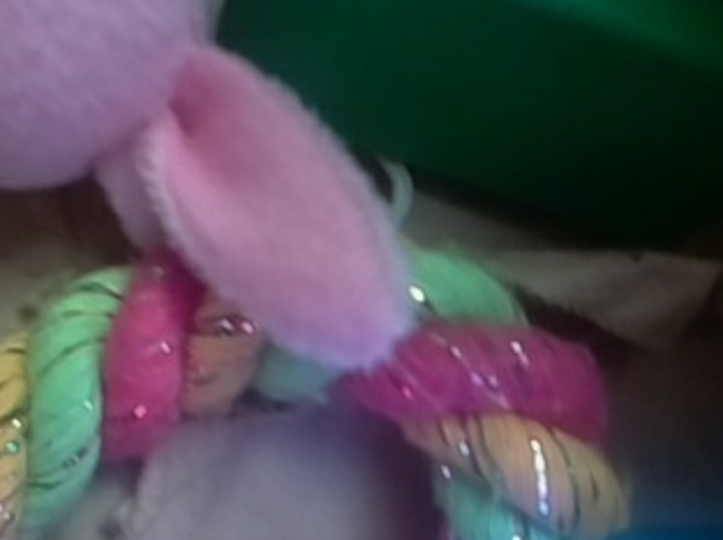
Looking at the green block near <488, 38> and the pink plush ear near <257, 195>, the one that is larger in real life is the green block.
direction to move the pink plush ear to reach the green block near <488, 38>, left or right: right
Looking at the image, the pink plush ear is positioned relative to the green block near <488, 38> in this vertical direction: down.
